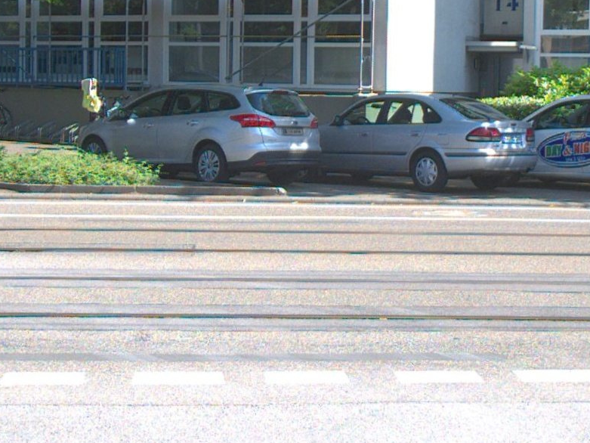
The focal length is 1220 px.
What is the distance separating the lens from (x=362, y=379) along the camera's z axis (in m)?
6.61

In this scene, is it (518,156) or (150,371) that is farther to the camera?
(518,156)

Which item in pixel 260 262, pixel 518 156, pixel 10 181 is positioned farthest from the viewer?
pixel 518 156

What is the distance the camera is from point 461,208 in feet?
51.3

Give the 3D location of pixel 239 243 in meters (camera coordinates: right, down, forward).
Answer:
(-0.52, 0.19, 11.50)

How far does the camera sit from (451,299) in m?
8.87

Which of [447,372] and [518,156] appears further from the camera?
[518,156]

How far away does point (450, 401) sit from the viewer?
6249mm

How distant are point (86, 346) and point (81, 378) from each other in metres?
0.71

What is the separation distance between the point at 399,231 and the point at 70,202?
5177mm

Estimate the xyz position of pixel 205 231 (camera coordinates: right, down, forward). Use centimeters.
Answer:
(-92, 10, 1250)

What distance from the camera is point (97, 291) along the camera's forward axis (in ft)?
29.4

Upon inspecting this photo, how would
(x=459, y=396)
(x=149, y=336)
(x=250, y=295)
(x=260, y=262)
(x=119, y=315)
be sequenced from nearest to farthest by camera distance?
(x=459, y=396) → (x=149, y=336) → (x=119, y=315) → (x=250, y=295) → (x=260, y=262)

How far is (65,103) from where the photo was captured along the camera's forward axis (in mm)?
27398

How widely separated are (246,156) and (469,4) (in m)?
16.1

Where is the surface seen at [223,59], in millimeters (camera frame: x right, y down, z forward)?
(-1616, -3523, 27661)

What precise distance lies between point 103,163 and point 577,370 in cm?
1137

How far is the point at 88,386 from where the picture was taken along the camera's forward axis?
20.9ft

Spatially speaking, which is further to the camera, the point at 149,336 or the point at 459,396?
the point at 149,336

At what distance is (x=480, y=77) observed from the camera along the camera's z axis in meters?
33.3

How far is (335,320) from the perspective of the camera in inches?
318

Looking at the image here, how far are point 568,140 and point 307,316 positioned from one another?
11.7 m

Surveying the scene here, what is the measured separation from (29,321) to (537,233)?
6610 mm
